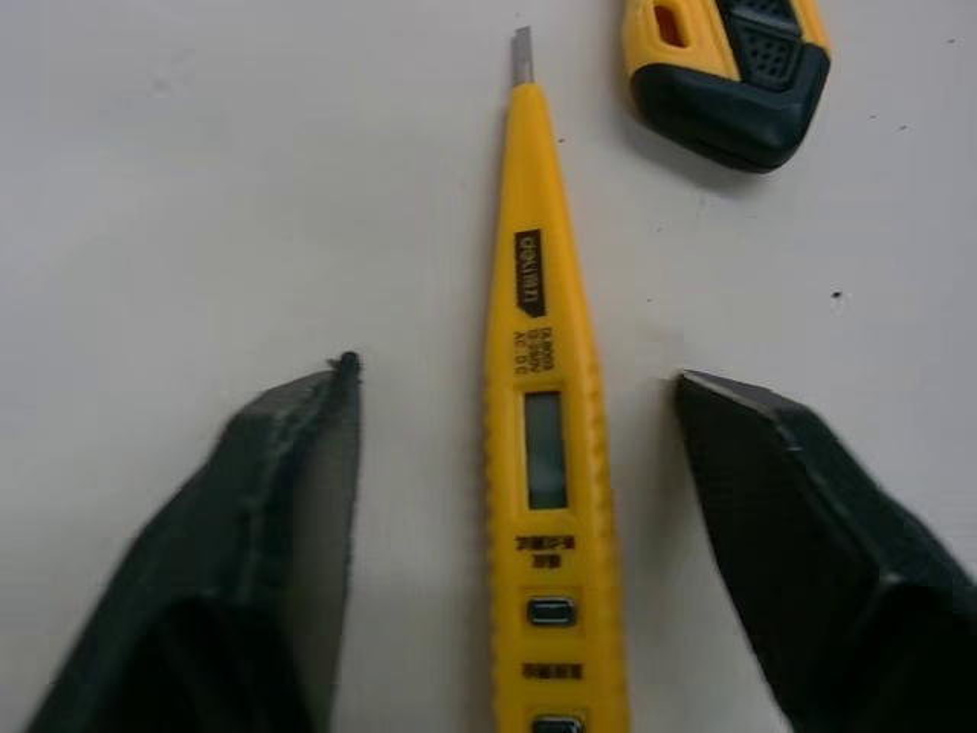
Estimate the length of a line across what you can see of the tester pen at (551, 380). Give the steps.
Real size ≈ 1.8 cm
Edges: (485, 383), (600, 379)
Size in the image = √((600 - 485)² + (383 - 379)²) = 115 px
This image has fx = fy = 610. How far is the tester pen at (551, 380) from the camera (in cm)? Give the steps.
Distance from the camera = focal length × real size / size in the image = 610 × 1.8 / 115 = 9.5 cm
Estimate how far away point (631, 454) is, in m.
0.099
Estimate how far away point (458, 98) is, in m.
0.117
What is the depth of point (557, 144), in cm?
11.4
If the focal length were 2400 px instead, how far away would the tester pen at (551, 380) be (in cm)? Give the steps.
Distance from the camera = focal length × real size / size in the image = 2400 × 1.8 / 115 = 37.6 cm
